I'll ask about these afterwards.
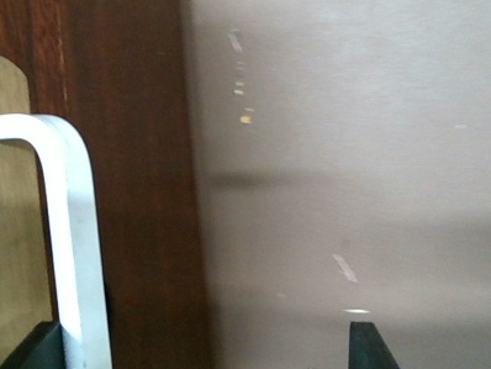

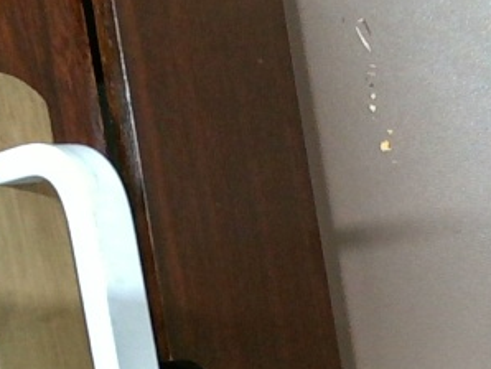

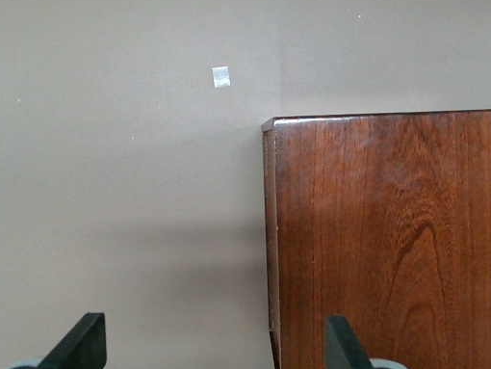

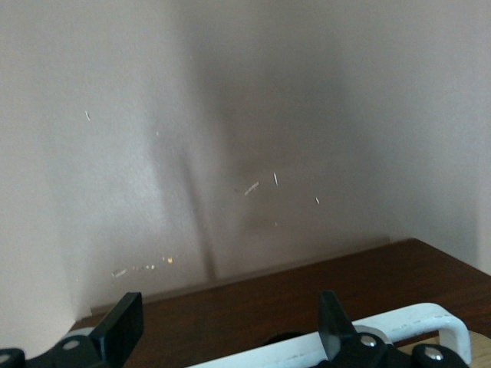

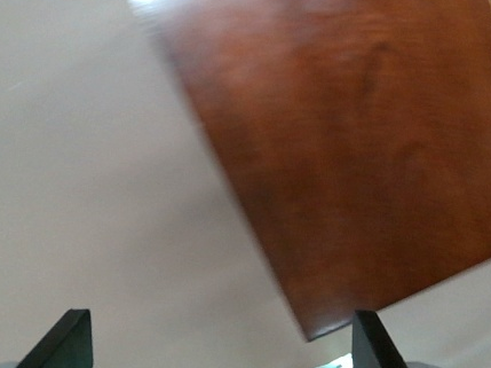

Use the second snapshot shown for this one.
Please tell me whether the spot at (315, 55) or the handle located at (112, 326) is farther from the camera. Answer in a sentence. The more distant is the spot at (315, 55).
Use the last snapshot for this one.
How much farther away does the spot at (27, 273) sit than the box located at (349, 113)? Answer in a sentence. It's 25.1 cm farther away.
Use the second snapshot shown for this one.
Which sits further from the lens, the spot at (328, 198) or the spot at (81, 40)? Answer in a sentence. The spot at (328, 198) is the more distant one.
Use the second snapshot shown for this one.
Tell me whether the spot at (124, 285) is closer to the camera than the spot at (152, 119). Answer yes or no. yes
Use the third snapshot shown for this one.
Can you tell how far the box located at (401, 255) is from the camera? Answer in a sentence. I'd say 39.4 cm.
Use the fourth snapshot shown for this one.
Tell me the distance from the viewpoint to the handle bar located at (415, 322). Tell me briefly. About 14.4 cm from the camera.
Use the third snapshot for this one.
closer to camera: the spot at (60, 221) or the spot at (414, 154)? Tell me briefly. Closer: the spot at (414, 154)
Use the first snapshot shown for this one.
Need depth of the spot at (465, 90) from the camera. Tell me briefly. Estimated at 22.5 cm.
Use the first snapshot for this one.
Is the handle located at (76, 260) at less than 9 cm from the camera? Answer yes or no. no
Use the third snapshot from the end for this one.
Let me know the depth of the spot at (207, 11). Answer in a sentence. The spot at (207, 11) sits about 55.7 cm away.
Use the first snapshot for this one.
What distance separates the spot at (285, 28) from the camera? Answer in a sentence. I'd estimate 26.1 cm.
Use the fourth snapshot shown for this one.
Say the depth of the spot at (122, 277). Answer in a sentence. That's 27.0 cm.
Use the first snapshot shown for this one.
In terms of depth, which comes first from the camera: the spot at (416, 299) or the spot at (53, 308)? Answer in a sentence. The spot at (53, 308) is closer.
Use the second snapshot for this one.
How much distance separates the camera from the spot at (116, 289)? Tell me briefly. 13.2 cm from the camera.
